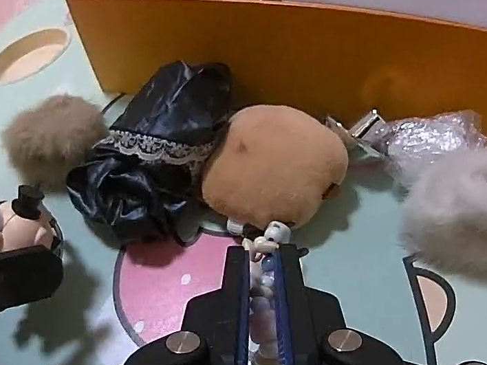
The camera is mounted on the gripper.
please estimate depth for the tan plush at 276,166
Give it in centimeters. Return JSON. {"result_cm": 15}
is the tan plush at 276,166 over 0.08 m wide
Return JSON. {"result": false}
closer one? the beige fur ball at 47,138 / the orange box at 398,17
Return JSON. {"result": "orange box"}
